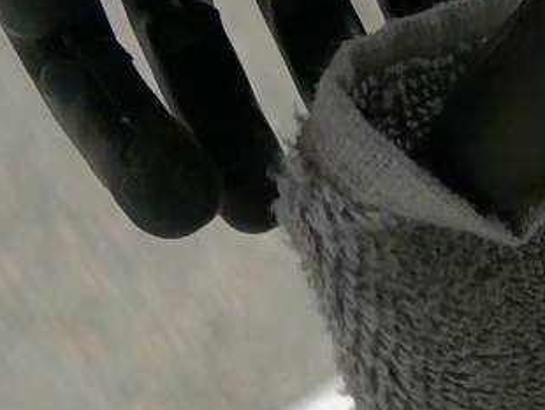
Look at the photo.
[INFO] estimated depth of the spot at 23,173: 56.3cm
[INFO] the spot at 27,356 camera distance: 56.7cm
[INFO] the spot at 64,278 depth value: 57.0cm
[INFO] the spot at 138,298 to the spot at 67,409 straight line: 10.4cm
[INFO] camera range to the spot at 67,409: 57.3cm
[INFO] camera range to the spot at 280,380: 60.0cm
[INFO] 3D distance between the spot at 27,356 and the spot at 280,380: 20.5cm
